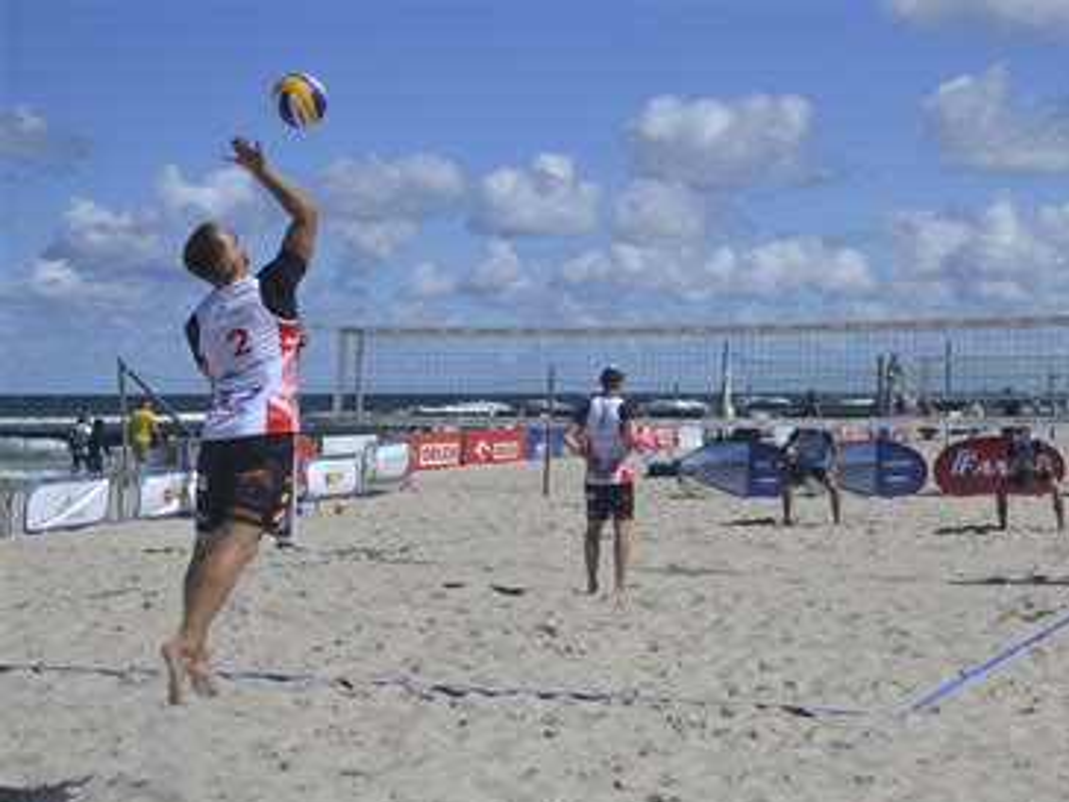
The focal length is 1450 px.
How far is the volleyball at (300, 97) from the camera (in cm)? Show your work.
Endpoints: (272, 100), (328, 100)
Physical size ≈ 20.9 cm
Size in pixels = 328 - 272 = 56 px
Depth = focal length * physical size / size in pixels = 1450 * 20.9 / 56 = 541.2 cm
